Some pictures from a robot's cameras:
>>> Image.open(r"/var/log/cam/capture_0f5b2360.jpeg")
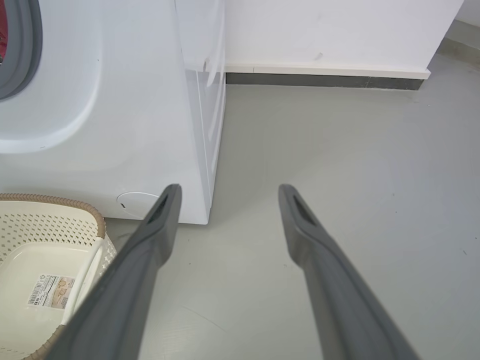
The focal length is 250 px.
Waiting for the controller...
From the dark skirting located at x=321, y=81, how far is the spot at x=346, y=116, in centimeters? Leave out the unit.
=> 17.2
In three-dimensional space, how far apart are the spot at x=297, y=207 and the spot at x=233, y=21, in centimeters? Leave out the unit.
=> 82.1
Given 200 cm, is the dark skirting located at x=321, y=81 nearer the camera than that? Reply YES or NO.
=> YES
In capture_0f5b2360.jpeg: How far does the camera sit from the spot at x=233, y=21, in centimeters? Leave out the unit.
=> 74.5
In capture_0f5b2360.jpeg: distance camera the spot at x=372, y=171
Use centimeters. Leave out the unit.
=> 65.1
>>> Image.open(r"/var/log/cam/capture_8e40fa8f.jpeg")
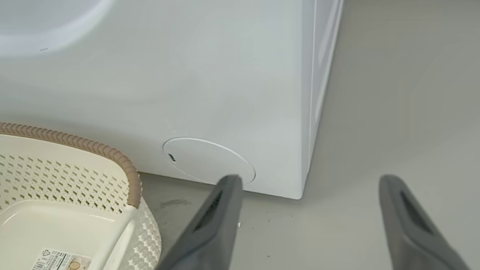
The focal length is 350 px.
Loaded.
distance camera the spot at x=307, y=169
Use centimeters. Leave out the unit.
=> 44.5
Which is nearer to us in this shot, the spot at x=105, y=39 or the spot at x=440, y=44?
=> spot at x=105, y=39
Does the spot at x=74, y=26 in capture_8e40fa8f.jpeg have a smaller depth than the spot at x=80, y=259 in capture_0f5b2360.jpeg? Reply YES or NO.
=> YES
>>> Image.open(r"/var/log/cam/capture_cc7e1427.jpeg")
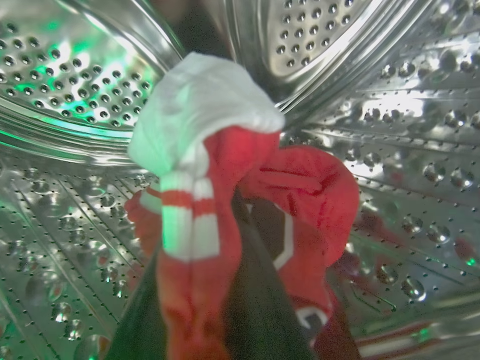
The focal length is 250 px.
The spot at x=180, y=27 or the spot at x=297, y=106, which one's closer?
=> spot at x=180, y=27
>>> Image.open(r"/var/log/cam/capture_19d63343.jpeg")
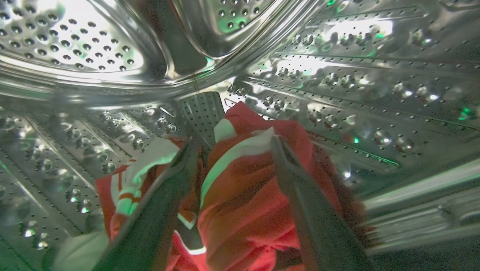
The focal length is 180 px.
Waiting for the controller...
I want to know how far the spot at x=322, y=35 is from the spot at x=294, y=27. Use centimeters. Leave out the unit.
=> 4.7
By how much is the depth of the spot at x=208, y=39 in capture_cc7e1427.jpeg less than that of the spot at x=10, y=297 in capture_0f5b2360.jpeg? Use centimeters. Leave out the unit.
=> 18.0
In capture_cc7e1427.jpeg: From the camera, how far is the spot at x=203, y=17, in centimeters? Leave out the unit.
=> 23.0
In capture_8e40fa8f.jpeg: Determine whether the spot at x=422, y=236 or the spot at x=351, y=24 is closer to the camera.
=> spot at x=422, y=236
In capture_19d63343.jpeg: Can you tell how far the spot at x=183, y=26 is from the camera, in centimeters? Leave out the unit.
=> 25.7
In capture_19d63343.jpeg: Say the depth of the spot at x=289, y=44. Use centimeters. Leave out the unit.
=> 27.9
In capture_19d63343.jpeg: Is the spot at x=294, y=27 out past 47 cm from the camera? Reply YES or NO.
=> NO
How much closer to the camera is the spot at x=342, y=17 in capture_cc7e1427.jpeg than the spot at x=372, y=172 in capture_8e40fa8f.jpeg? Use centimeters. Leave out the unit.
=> 23.7
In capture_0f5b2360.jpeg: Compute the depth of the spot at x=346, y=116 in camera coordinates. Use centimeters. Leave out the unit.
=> 78.9
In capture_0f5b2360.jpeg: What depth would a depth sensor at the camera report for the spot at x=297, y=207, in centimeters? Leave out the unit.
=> 9.6
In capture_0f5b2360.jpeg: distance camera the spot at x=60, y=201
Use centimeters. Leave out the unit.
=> 39.2
